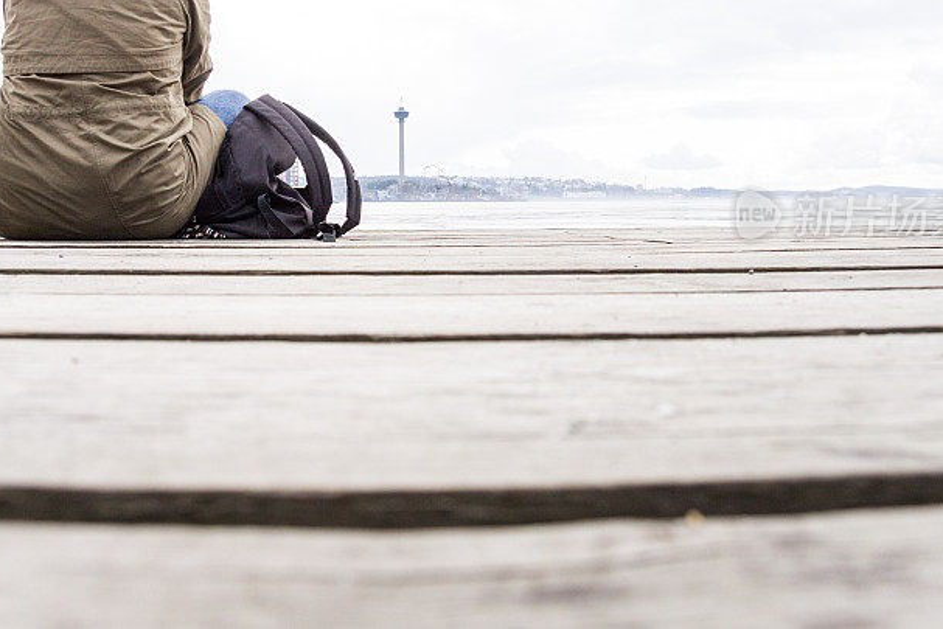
(1) the backpack strap at column 345, row 168, width
Solution: 7 centimetres.
(2) For a two-finger grasp, how wide is the black backpack?
Solution: 30 centimetres.
(3) Please report the distance between the lens and the black backpack.
Solution: 175 centimetres.
(4) Camera distance of the backpack strap at column 345, row 168?
Solution: 177 centimetres.
